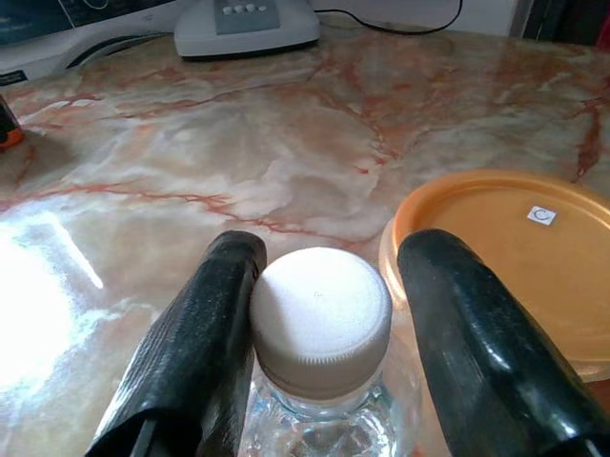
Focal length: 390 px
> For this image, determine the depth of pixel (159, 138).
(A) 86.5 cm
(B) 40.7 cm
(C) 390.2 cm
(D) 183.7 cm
(B)
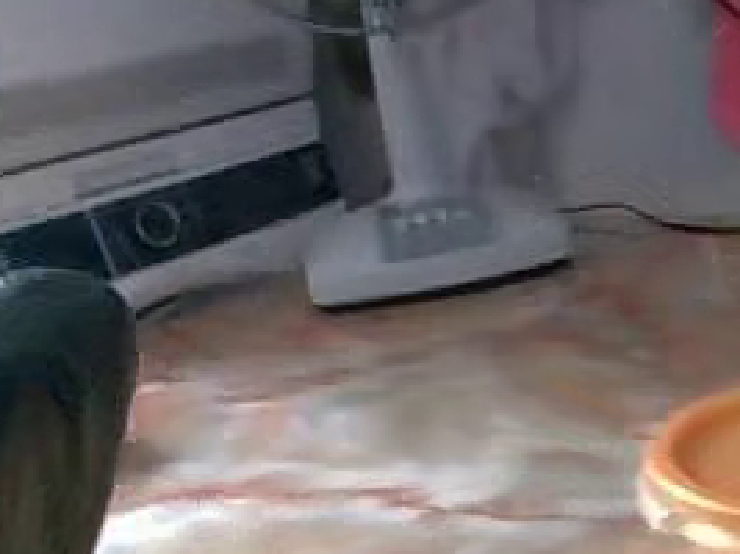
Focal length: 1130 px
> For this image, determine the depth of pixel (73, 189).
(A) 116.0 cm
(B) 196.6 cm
(A)
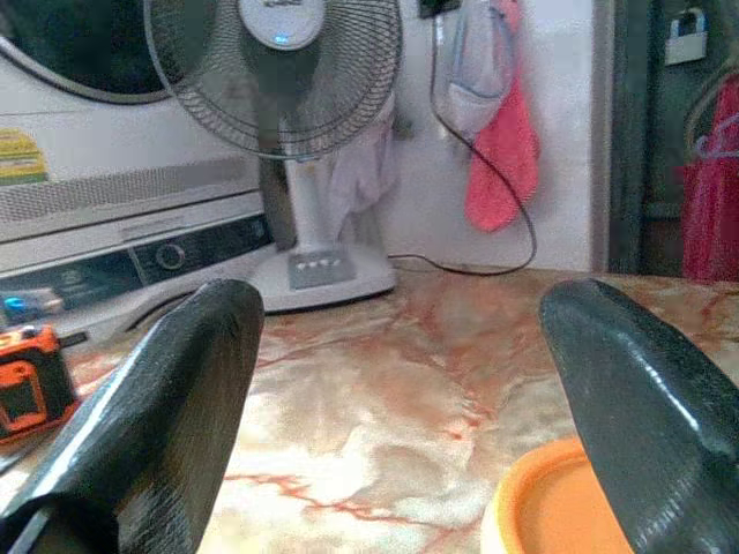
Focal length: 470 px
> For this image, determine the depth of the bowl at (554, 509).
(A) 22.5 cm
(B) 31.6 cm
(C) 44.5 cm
(A)
